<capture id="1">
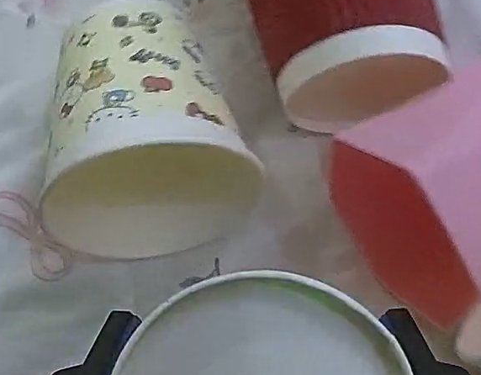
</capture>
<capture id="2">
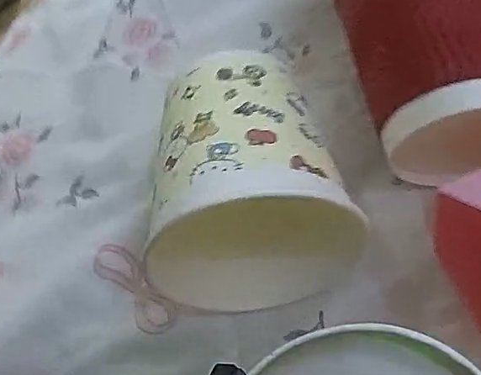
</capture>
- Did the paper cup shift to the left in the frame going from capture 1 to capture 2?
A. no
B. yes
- A
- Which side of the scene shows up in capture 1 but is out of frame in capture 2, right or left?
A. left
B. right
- B
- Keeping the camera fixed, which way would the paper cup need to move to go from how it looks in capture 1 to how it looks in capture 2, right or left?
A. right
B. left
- A
